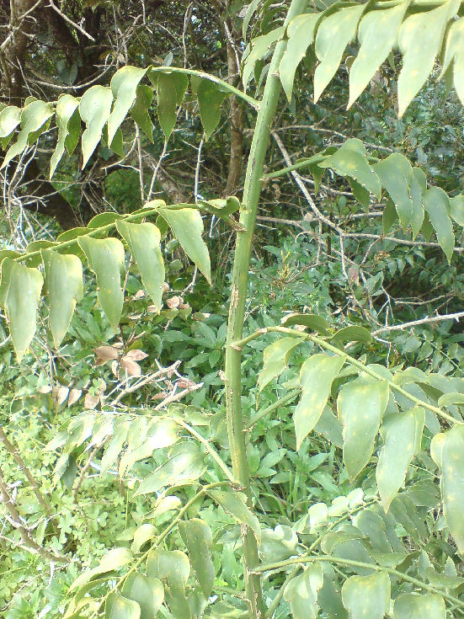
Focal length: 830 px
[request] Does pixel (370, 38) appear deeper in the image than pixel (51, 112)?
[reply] no
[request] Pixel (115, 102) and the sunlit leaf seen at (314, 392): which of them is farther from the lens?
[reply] pixel (115, 102)
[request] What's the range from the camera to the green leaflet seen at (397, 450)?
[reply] 42.1 centimetres
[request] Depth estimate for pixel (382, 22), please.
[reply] 42.4 centimetres
